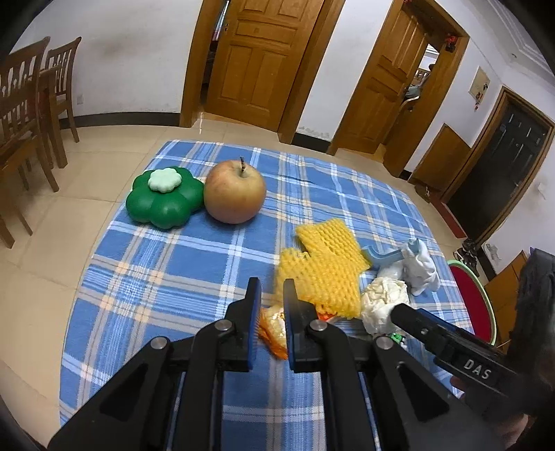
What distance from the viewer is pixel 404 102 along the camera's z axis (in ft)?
7.992

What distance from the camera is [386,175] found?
203.5 centimetres

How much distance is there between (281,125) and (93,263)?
6.266ft

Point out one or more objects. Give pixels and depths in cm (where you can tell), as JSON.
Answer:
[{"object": "blue plaid table", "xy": [167, 264], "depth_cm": 18.0}, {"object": "yellow foam fruit net", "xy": [326, 274]}, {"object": "apple", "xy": [235, 196], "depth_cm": 20.1}, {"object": "orange snack wrapper", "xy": [274, 326], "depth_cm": 15.3}, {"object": "green flower-shaped box", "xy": [164, 198], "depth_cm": 19.9}]

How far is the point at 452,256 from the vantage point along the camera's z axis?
141.4cm

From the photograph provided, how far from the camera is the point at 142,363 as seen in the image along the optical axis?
0.051m

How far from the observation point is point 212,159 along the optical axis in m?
0.313

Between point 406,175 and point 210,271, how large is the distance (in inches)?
103.16

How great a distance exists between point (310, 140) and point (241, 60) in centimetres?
99.3

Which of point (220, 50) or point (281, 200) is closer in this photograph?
point (281, 200)

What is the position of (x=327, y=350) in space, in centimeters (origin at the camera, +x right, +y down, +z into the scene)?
(1.8, 4.2, 6.5)

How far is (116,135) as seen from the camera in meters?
1.254

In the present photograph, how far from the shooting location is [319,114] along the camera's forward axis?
1579 mm

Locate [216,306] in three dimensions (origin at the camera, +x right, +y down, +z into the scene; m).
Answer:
(-0.050, 0.065, 0.169)

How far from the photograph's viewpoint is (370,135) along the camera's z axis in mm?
2122

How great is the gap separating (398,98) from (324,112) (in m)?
1.123

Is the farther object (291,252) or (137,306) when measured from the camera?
(291,252)

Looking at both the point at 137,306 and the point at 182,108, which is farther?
the point at 182,108
